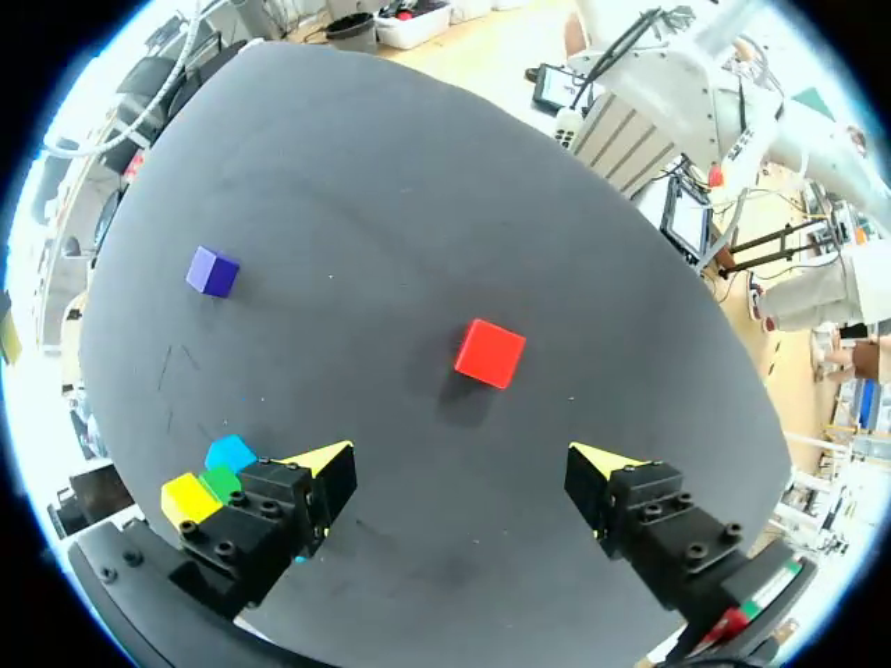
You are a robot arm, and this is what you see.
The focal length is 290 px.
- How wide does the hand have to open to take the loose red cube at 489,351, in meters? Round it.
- 0.03 m
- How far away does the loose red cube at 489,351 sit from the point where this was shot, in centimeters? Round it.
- I'd estimate 16 cm.
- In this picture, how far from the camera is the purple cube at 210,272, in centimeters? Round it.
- Its depth is about 15 cm.
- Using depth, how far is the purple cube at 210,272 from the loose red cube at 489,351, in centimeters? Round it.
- Around 21 cm, point to point.
